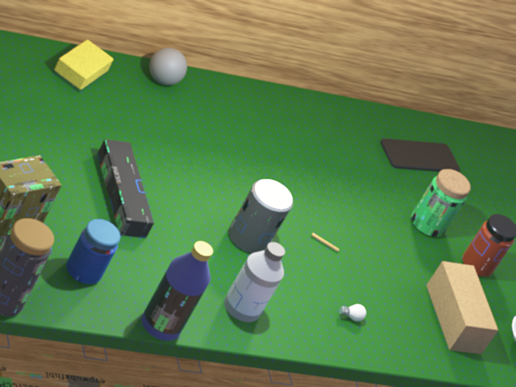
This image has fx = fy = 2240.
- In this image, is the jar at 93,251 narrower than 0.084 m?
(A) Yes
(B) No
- A
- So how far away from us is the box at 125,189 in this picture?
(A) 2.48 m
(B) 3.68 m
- B
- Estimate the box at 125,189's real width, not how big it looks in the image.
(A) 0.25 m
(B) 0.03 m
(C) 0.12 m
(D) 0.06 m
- D
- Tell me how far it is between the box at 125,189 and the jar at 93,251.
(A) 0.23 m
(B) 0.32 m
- A
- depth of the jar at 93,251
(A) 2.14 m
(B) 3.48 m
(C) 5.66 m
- B
